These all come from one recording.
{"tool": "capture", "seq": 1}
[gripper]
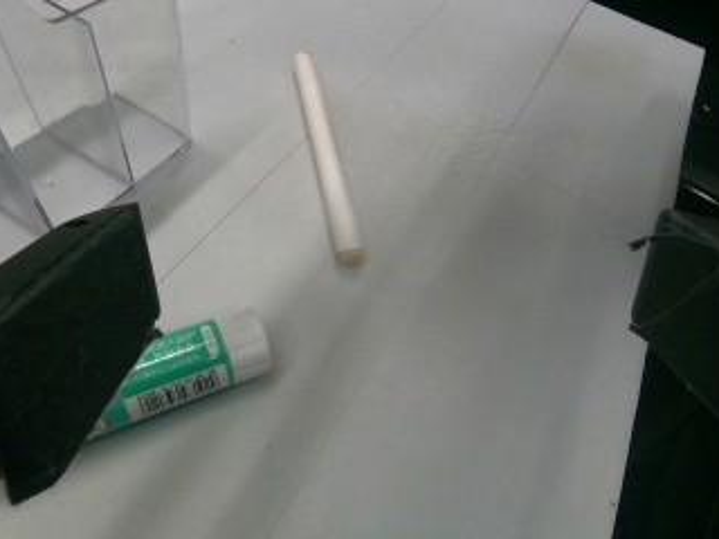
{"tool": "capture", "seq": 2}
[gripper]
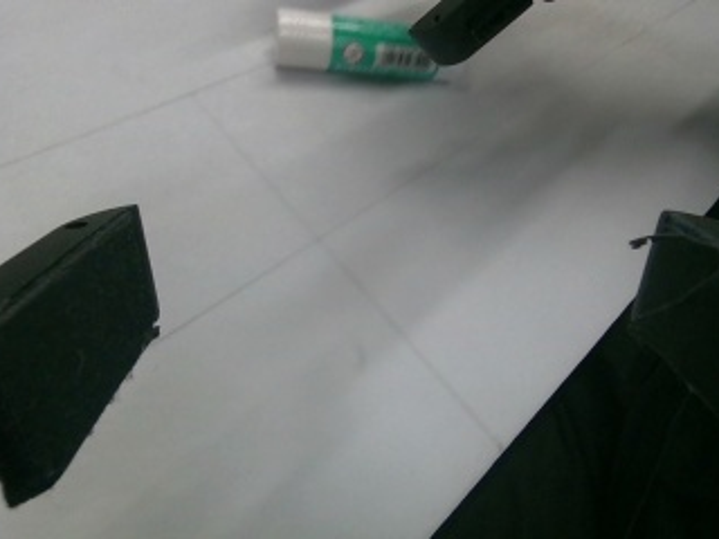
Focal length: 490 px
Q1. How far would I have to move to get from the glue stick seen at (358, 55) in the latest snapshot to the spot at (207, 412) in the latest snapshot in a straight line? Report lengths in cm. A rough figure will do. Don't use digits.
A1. seventeen centimetres

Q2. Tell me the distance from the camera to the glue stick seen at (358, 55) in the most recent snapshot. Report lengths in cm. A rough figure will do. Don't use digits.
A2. twenty-three centimetres

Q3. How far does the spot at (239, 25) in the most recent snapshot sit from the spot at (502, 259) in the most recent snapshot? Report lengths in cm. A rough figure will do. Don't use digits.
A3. eighteen centimetres

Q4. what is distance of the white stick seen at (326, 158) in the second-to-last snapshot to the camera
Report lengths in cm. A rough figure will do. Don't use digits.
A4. twenty-four centimetres

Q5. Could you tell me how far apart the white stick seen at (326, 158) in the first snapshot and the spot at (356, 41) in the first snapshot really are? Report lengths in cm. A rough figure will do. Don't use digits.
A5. twelve centimetres

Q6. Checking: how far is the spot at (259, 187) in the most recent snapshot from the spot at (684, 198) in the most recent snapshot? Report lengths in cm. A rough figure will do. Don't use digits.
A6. twenty-three centimetres

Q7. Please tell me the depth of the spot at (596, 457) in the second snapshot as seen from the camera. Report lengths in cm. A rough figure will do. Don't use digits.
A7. nineteen centimetres

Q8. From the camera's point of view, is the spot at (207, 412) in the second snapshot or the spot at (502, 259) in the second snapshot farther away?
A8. the spot at (502, 259) in the second snapshot

